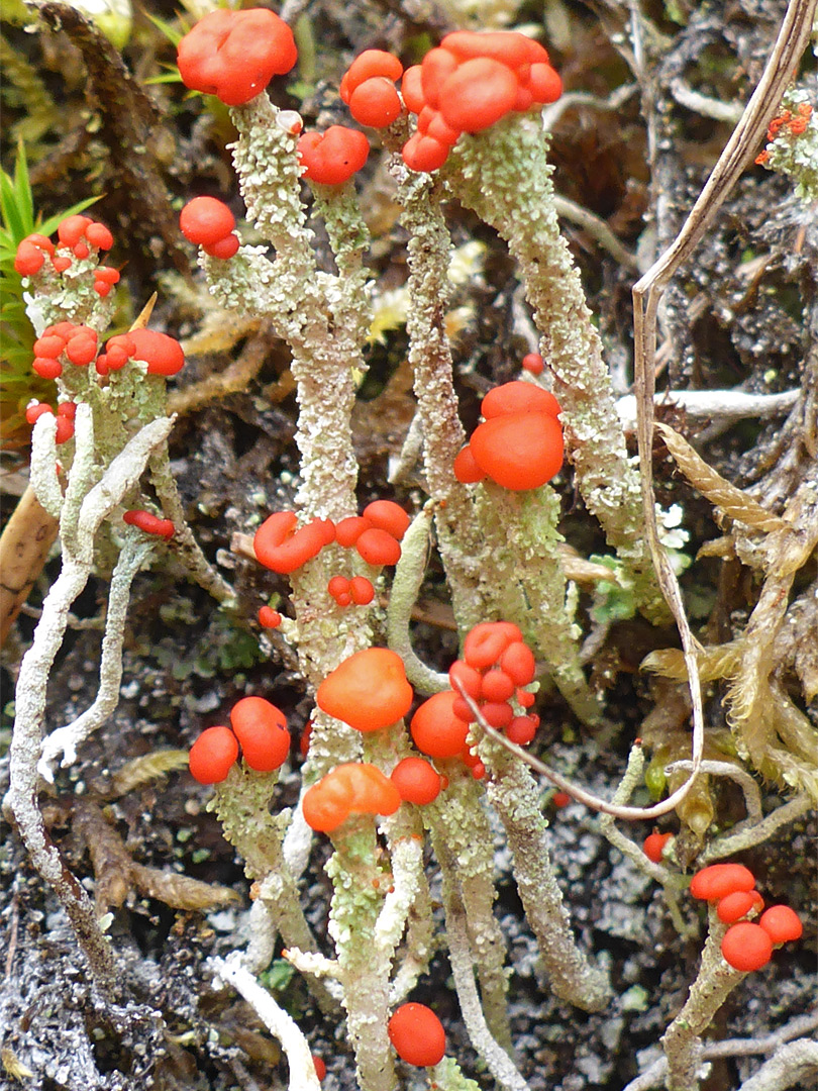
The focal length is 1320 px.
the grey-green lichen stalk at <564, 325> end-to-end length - 0.6 in
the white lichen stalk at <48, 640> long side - 0.7 in
